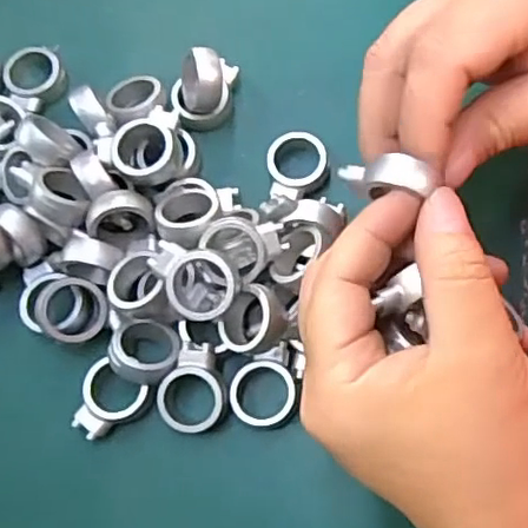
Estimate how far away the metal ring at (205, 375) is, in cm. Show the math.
Edge pixels: (191, 343), (191, 434)
Actual size ≈ 3.5 cm
Size in pixels = 434 - 343 = 91 px
Focal length ≈ 680 px
Depth = focal length · actual size / size in pixels = 680 · 3.5 / 91 = 26.2 cm
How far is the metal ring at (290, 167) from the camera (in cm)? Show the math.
Edge pixels: (298, 131), (298, 196)
Actual size ≈ 2.8 cm
Size in pixels = 196 - 131 = 65 px
Depth = focal length · actual size / size in pixels = 680 · 2.8 / 65 = 29.3 cm
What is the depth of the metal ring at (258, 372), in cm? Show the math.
Edge pixels: (279, 341), (279, 427)
Actual size ≈ 3.3 cm
Size in pixels = 427 - 341 = 86 px
Depth = focal length · actual size / size in pixels = 680 · 3.3 / 86 = 26.1 cm
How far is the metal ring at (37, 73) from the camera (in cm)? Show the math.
Edge pixels: (1, 73), (65, 73)
Actual size ≈ 2.9 cm
Size in pixels = 65 - 1 = 64 px
Depth = focal length · actual size / size in pixels = 680 · 2.9 / 64 = 30.8 cm
